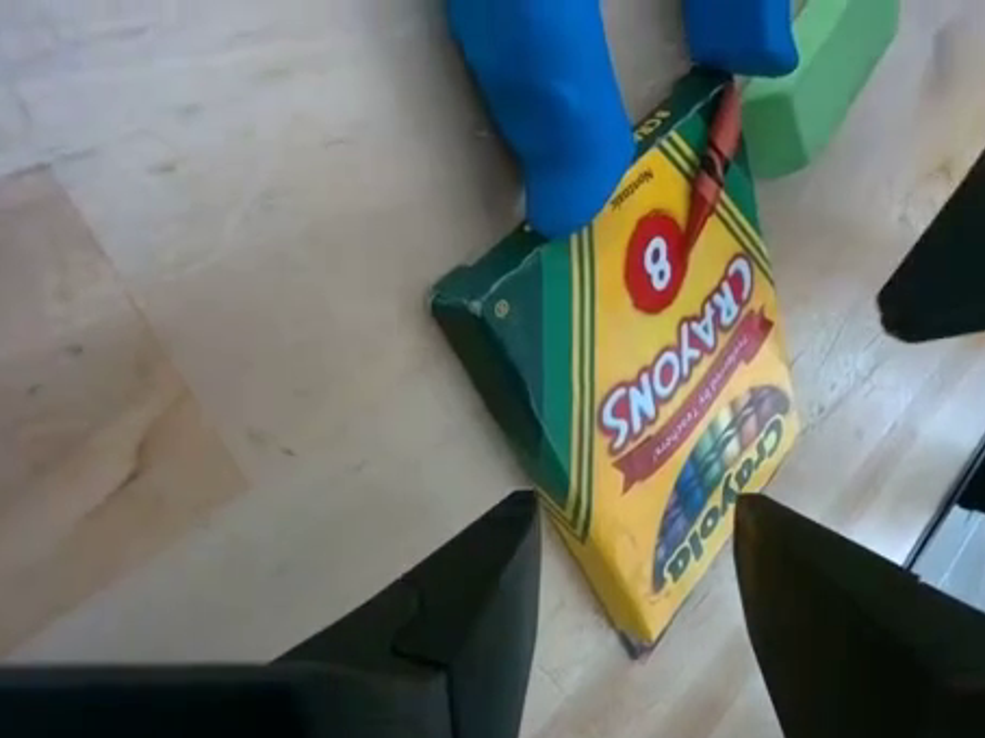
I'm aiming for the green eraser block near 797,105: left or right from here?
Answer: right
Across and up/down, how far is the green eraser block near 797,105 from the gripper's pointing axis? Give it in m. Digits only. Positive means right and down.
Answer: 0.036, -0.063
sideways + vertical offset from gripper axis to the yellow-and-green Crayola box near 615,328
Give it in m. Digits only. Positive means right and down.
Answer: -0.003, -0.025
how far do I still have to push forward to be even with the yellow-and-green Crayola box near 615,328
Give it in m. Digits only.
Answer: 0.022
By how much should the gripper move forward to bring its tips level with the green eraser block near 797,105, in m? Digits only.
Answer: 0.060
